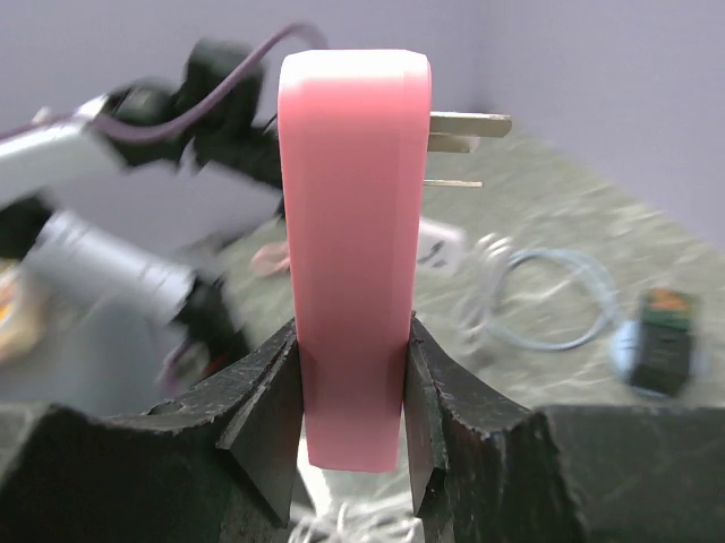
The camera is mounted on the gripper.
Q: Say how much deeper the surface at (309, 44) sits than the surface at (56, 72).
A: 145 mm.
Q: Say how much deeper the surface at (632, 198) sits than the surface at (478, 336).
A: 107 mm.
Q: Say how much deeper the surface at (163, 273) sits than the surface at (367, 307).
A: 524 mm.
